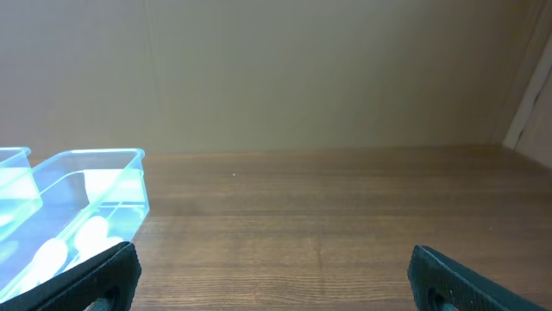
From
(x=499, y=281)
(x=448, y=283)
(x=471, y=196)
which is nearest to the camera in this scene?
(x=448, y=283)

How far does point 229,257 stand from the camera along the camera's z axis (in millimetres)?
353

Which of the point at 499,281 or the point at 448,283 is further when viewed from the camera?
the point at 499,281

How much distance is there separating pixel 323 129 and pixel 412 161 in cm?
19.8

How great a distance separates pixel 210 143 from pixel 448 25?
0.537m

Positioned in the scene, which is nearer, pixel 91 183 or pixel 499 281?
pixel 499 281

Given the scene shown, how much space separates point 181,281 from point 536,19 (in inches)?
29.93

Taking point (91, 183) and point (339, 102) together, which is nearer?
point (91, 183)

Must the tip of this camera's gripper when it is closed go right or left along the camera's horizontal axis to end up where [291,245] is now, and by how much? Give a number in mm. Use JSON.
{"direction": "right", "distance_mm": 24}

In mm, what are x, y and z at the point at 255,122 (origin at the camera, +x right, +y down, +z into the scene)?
(-39, -70, 610)

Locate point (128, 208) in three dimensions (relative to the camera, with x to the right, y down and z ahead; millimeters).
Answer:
(-230, 86, 443)

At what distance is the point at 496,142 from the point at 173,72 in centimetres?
74.0

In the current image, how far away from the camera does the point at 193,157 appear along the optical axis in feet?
2.025

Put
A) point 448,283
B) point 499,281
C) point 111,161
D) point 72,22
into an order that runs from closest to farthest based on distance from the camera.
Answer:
point 448,283
point 499,281
point 111,161
point 72,22

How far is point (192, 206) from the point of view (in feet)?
1.488

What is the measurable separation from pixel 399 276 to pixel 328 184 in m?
0.212

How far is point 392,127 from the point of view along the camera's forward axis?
2.048ft

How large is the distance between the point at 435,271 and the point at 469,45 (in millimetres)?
634

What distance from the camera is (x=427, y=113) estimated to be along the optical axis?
61.3cm

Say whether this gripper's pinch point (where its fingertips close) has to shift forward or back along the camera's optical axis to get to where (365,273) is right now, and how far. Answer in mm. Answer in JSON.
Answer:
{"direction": "forward", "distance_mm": 230}

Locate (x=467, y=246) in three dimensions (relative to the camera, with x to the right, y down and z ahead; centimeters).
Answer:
(25.2, 12.0, 36.0)

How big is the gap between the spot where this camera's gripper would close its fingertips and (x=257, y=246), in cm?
28.7

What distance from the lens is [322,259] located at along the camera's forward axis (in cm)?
34.5

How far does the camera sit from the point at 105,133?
24.06 inches

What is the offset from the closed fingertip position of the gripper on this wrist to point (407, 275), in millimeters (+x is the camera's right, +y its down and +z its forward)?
(155, 105, 226)

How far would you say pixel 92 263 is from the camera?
0.243 ft

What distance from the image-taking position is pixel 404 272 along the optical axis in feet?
1.066
